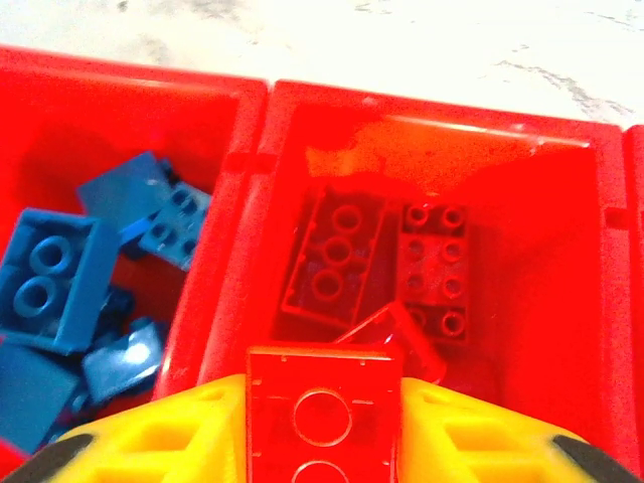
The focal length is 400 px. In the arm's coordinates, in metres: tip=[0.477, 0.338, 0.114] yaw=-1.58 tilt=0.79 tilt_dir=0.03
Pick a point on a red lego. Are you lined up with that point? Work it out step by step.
Red lego: at (322, 413)
Where the gripper would land if lowered vertically: (324, 397)
Offset right in the picture ≈ 0.001 m
Offset up in the picture ≈ -0.003 m
Picture right, in the arm's axes = (cos(yaw), sin(yaw)) = (cos(-1.58), sin(-1.58)) = (-0.009, -1.000)
Picture up, in the arm's axes = (-sin(yaw), cos(yaw)) = (1.000, -0.009)
Move = offset right × picture right + offset up × picture up = 0.001 × (-0.009, -1.000) + (-0.003) × (1.000, -0.009) = (-0.003, -0.001) m
Goal = tip + move = (0.477, 0.338) + (-0.003, -0.001) = (0.474, 0.337) m
Length of the move = √((-0.003)² + (-0.001)²) = 0.003 m
Lined up (within 0.02 m)? 0.003 < 0.02, so yes
